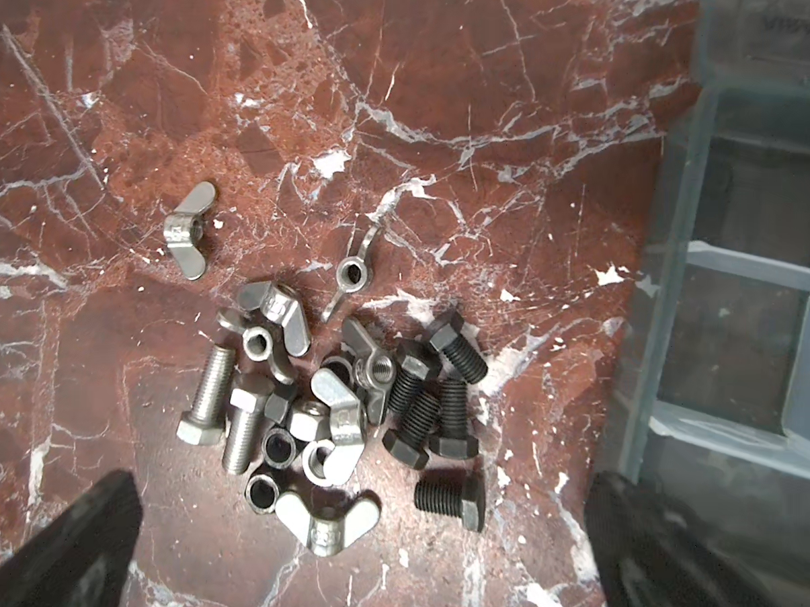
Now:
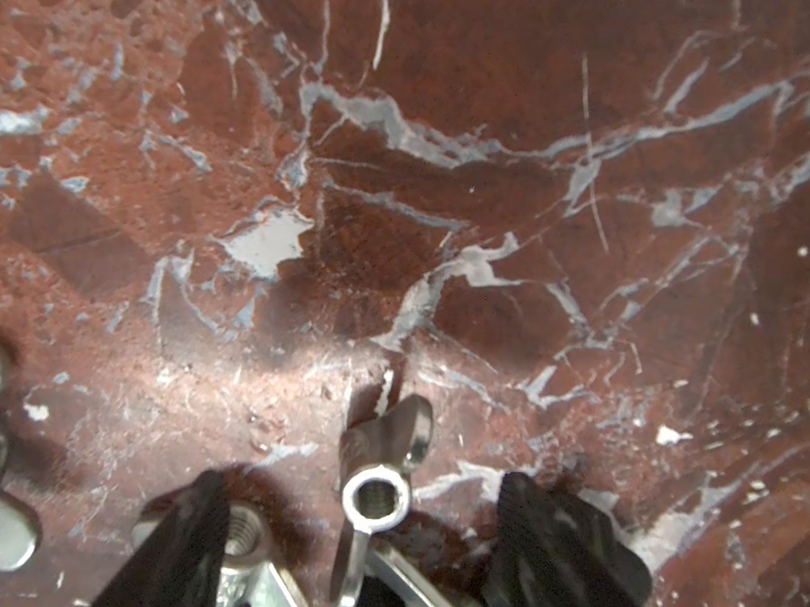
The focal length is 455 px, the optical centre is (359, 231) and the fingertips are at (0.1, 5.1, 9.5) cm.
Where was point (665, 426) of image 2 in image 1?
[505, 290]
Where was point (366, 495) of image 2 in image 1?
[347, 272]
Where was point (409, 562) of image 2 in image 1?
[363, 330]
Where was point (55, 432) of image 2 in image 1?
[222, 235]
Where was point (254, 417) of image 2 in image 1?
[306, 244]
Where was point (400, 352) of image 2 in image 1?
[377, 223]
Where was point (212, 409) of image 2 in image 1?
[290, 236]
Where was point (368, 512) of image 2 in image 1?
[346, 282]
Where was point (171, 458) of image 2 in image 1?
[266, 258]
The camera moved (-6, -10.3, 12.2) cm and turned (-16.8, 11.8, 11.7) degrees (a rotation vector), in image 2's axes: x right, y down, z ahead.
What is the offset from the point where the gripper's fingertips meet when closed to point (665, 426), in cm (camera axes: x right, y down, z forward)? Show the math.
In image 1: (505, 290)
Lens distortion: small
Without the rotation = (505, 290) rotated by (16.8, -11.8, -11.7) degrees = (403, 136)
Parallax in y = 136 − 426 = -290 px
Pixels from centre = 136 − 231 = -95 px
Depth = (focal length × move down − pixels from centre × move ahead) / parallax = (455 × (-10.3) − (-95) × 12.2) / (-290) = (-4686.5 − (-1159)) / (-290) = -3527.5 / (-290) = 12.2 cm
Right of the camera ≈ 8.2 cm
Down from the camera ≈ 4.9 cm
Offset = (right, down, depth) − fingertips = (8.2, 4.9, 12.2) − (0.1, 5.1, 9.5) = (8.1, -0.2, 2.7) cm
Would the fingertips close on that exact spot? no
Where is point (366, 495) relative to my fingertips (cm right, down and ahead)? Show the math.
In image 1: (347, 272)
Lens distortion: small
Without the rotation = (347, 272) rotated by (16.8, -11.8, -11.7) degrees = (245, 149)
Parallax in y = 149 − 495 = -346 px
Pixels from centre = 149 − 231 = -82 px
Depth = (focal length × move down − pixels from centre × move ahead) / parallax = (455 × (-10.3) − (-82) × 12.2) / (-346) = (-4686.5 − (-1000.4)) / (-346) = -3686.1 / (-346) = 10.7 cm
Right of the camera ≈ 0.2 cm
Down from the camera ≈ 5.8 cm
Offset = (right, down, depth) − fingertips = (0.2, 5.8, 10.7) − (0.1, 5.1, 9.5) = (0.1, 0.7, 1.2) cm
Would the fingertips close on that exact spot? maybe
